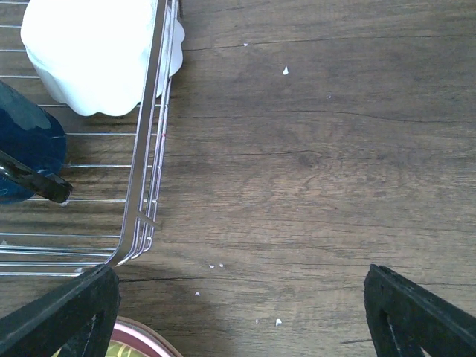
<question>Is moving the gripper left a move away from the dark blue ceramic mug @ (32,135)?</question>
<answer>Nope.</answer>
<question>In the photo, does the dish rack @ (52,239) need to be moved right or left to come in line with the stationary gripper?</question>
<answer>right</answer>
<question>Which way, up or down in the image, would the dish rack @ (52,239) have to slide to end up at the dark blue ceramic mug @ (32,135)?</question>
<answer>up</answer>
